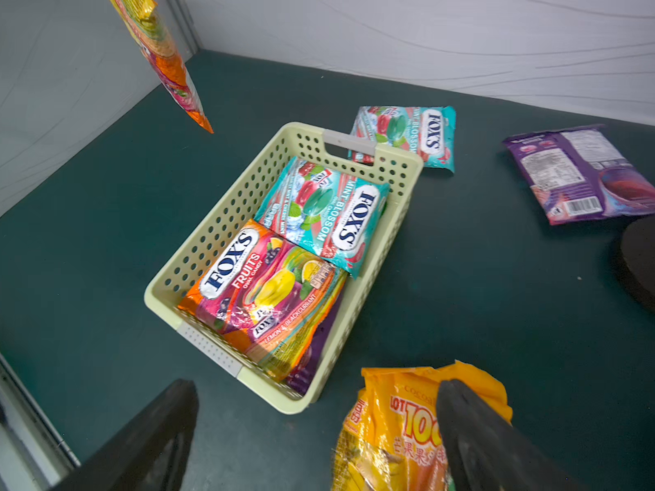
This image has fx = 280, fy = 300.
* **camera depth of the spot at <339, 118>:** 54.5 centimetres.
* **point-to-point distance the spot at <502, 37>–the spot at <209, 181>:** 53.4 centimetres.
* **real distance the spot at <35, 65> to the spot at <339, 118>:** 60.7 centimetres.
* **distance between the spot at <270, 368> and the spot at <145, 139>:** 57.5 centimetres.
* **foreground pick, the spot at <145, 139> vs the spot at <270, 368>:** The spot at <270, 368>.
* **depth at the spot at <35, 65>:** 49.8 centimetres.
